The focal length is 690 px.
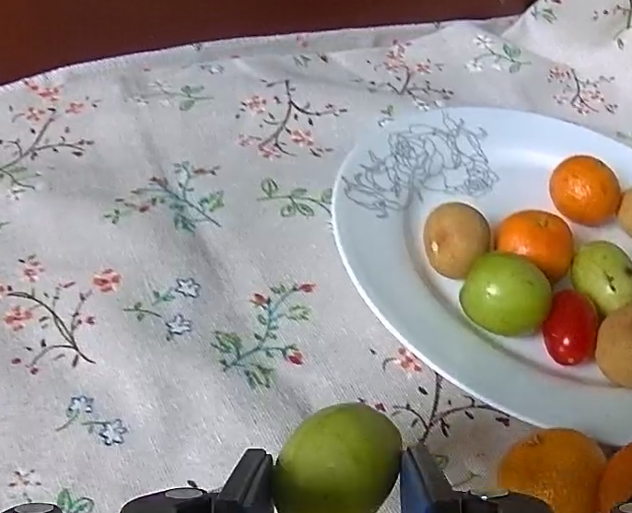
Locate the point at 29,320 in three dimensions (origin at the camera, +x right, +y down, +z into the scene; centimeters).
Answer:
(-10.3, 2.2, 23.2)

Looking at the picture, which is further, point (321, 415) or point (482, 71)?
point (482, 71)

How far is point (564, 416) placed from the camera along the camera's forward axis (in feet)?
0.678

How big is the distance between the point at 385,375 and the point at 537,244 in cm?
7.9

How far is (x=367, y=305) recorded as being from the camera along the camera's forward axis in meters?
0.254

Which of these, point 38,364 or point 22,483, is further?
point 38,364

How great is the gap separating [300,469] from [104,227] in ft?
0.523

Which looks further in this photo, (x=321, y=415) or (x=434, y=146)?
(x=434, y=146)

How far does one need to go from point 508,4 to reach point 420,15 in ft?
0.222

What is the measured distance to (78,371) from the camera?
0.217 m

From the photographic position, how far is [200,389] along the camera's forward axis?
216 millimetres

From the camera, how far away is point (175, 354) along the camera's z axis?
8.87 inches

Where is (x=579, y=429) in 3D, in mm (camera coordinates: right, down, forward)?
(84, 54, 202)

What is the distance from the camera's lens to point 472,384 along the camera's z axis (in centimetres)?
21.3

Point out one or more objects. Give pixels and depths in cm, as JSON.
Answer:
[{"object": "white plate", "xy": [388, 251], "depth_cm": 25.9}, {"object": "green fruit", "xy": [338, 481], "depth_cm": 13.9}]

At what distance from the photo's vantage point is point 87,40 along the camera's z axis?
0.333m

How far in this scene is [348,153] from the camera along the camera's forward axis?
32.5 cm

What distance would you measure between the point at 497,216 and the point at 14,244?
0.205m
